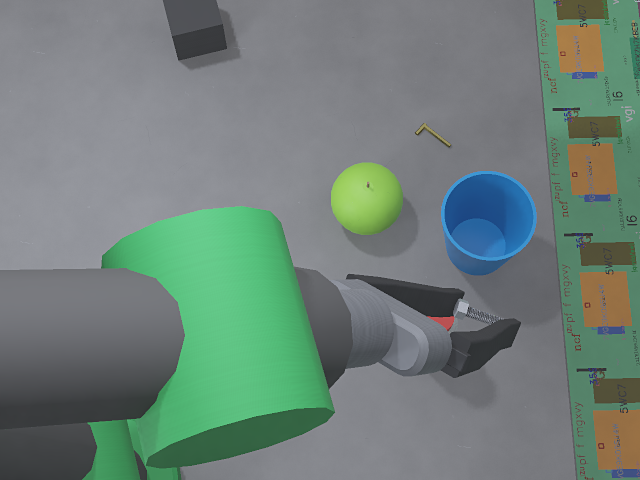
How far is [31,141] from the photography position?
1.174 metres

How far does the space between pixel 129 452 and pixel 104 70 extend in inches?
18.57

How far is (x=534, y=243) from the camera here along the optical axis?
1.135m

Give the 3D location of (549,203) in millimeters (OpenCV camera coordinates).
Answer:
(227, -36, 1148)

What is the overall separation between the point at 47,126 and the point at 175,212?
16.3cm

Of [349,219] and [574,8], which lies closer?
[349,219]

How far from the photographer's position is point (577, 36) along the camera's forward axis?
199.6 cm

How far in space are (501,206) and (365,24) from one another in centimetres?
25.5

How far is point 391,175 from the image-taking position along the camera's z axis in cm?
110.2

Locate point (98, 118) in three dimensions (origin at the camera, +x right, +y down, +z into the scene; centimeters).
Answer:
(-22.5, -12.3, 118.1)

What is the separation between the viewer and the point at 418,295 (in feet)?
2.613

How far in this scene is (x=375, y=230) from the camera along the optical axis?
1.102 meters

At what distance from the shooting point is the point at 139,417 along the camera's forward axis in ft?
1.811

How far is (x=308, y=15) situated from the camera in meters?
1.217

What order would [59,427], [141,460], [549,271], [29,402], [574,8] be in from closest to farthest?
[29,402] → [59,427] → [141,460] → [549,271] → [574,8]

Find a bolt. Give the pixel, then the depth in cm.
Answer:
[473,313], 82.2 cm

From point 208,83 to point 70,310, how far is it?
70.0 cm

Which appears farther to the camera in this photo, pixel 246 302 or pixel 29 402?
pixel 246 302
